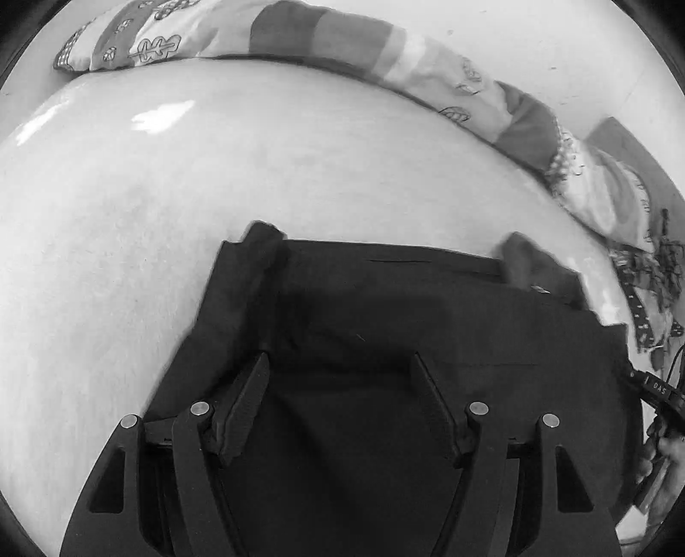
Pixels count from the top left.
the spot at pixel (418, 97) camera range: 0.359 m.
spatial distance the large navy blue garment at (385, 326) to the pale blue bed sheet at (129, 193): 0.205 m.
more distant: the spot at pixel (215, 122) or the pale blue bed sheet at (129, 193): The spot at pixel (215, 122).
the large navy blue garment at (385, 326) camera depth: 0.133 m.
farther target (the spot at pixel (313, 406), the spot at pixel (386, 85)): The spot at pixel (386, 85).
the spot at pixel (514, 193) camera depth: 0.324 m.
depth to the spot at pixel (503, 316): 0.156 m.
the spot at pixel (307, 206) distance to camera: 0.179 m.
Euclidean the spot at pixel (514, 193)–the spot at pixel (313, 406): 0.404 m.
